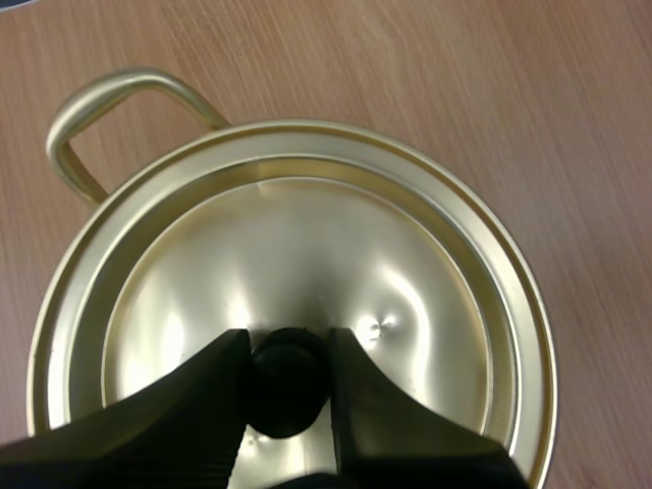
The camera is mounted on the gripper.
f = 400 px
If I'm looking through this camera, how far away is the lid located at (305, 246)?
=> Approx. 5.7 inches
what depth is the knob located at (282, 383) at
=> Approx. 4.4 inches
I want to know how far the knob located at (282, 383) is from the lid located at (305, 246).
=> Approx. 2.0 inches
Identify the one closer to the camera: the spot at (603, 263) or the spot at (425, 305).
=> The spot at (425, 305)
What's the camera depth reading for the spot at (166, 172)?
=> Approx. 5.4 inches
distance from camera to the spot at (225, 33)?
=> Approx. 8.2 inches
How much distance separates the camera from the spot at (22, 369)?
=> Approx. 7.9 inches
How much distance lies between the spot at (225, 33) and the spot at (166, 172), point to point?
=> Approx. 4.5 inches
